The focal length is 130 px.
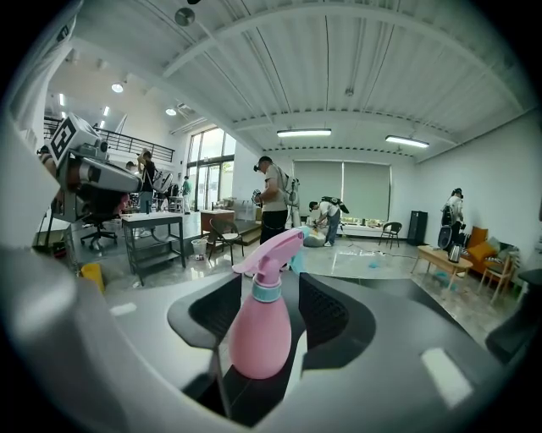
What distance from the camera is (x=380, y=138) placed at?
8.517ft

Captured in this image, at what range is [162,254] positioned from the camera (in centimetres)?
155.9

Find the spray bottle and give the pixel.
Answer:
(258, 333)

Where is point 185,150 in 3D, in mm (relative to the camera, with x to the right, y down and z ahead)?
(-5085, -3734, 6418)

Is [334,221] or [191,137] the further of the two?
[191,137]

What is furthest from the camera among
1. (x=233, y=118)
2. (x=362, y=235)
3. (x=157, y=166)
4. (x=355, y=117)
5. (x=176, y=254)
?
(x=157, y=166)

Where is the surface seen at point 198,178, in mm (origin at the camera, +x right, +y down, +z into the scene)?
(-3988, -1899, 6417)

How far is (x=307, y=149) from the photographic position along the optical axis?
4.237 m

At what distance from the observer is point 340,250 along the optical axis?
2742 millimetres

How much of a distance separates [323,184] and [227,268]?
13.264ft

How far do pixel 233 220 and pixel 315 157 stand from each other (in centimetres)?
349.4

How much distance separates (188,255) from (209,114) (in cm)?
277.7

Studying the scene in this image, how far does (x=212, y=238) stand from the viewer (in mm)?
2300

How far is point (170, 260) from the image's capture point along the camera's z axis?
5.629 feet

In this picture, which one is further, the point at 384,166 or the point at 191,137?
the point at 191,137

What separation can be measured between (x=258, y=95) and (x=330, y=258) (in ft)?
11.213

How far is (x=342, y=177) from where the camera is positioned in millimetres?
4092

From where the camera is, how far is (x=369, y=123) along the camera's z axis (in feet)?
6.326
